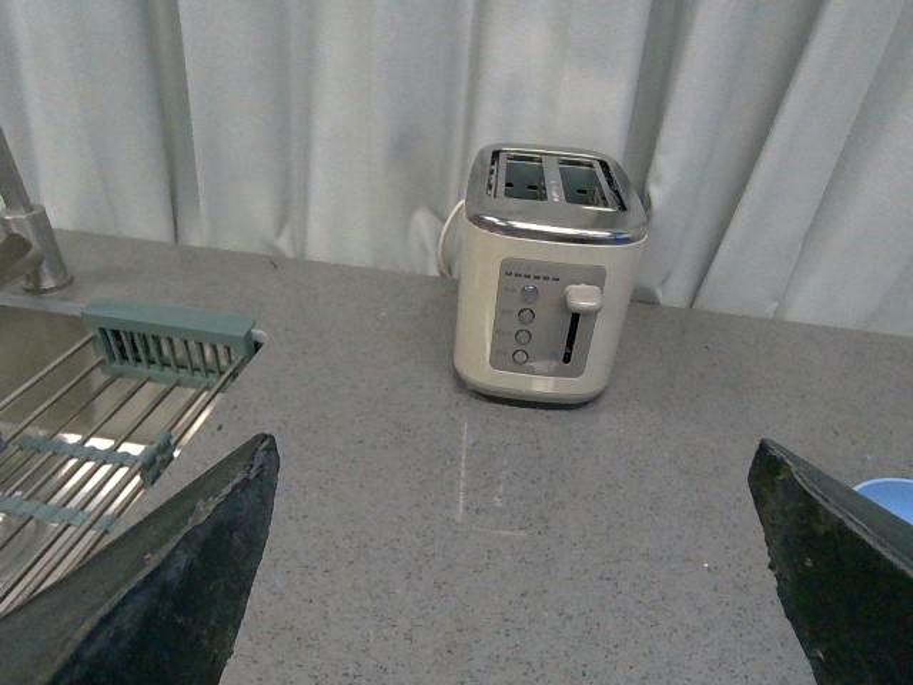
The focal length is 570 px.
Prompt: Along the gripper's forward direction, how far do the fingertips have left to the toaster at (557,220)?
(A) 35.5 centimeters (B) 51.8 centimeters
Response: A

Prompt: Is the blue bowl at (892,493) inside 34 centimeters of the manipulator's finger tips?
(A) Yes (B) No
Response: B

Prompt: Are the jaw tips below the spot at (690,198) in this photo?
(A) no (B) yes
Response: B

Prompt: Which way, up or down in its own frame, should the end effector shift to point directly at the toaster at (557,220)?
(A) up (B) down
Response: B

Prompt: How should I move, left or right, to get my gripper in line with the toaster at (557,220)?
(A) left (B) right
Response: B

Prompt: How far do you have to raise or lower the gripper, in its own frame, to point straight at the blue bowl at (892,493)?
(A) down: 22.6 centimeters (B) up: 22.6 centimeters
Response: A

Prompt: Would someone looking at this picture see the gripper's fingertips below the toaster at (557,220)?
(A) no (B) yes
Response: B

